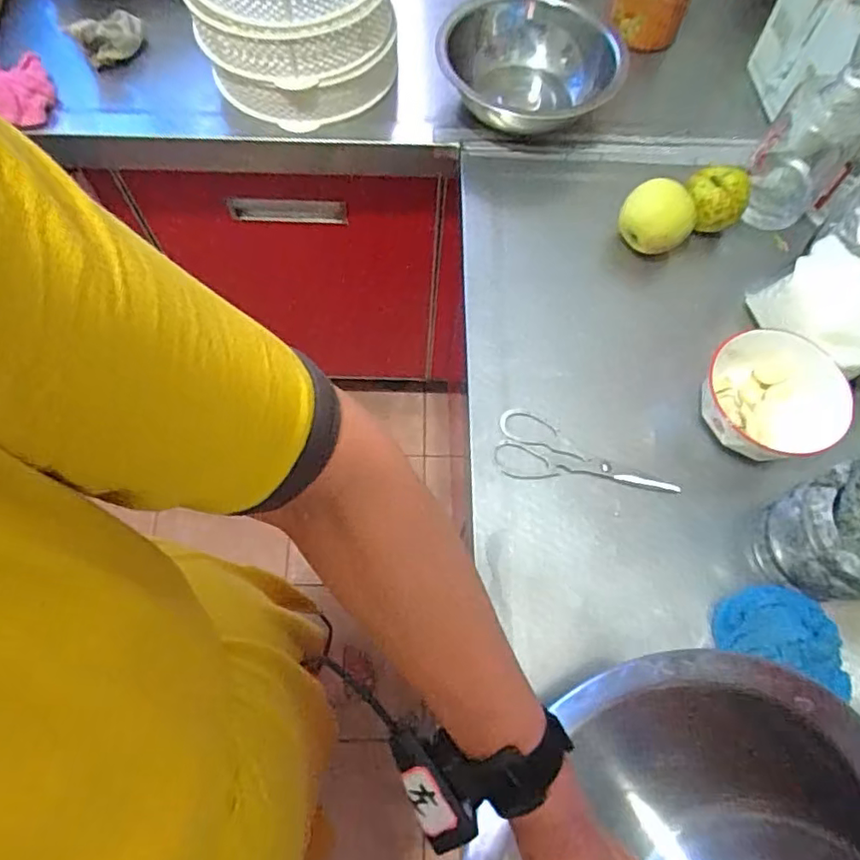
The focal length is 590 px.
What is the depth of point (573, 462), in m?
0.560
